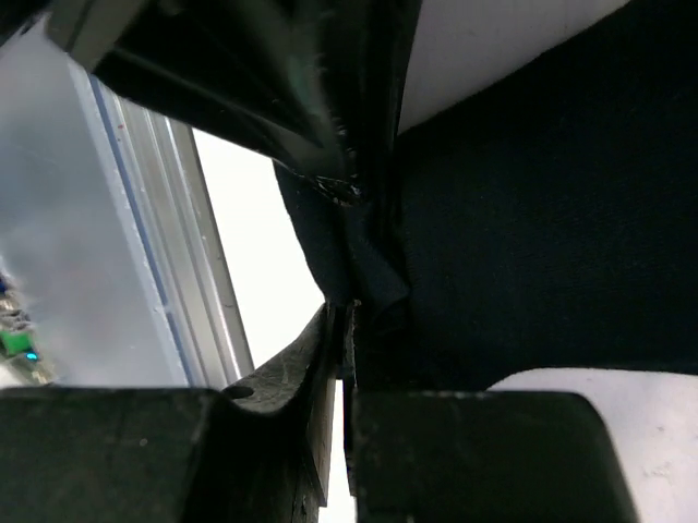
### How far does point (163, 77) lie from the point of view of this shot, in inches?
approx. 3.9 in

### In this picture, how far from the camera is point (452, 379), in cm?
approx. 14.7 cm

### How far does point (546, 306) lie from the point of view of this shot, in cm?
approx. 12.5 cm

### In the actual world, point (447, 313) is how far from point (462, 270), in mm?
approx. 16 mm

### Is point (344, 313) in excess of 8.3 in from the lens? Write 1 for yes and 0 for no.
0

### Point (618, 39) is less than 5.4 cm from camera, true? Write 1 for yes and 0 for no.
0

